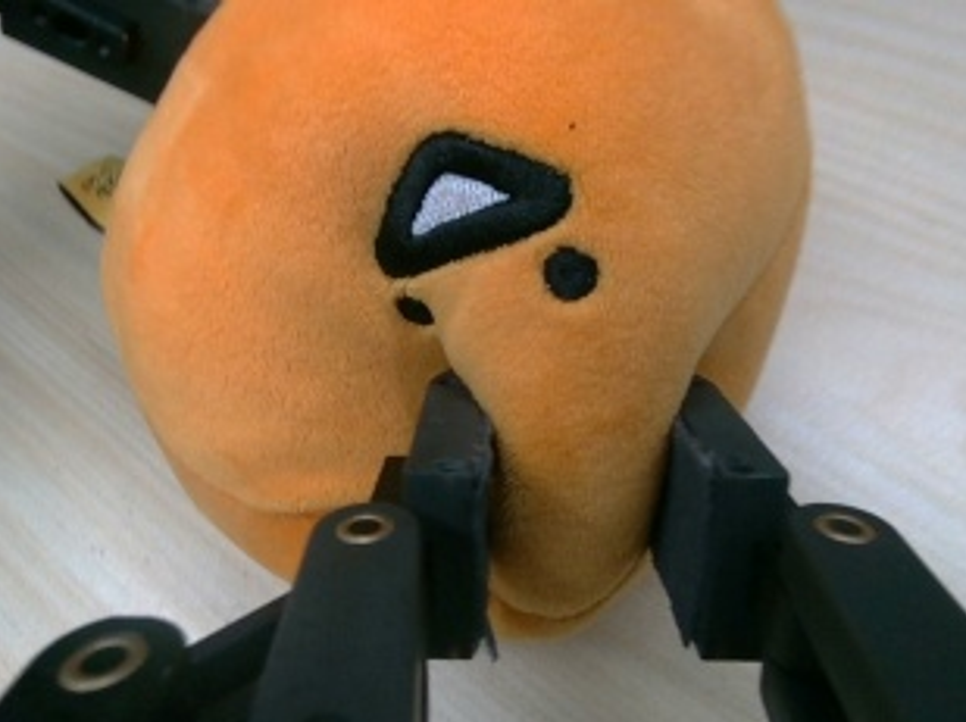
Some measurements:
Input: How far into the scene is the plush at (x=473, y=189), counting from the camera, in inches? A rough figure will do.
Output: Roughly 3 inches
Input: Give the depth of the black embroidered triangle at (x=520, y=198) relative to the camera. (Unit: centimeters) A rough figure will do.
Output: Roughly 7 centimeters
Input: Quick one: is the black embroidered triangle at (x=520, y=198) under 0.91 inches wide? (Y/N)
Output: Y
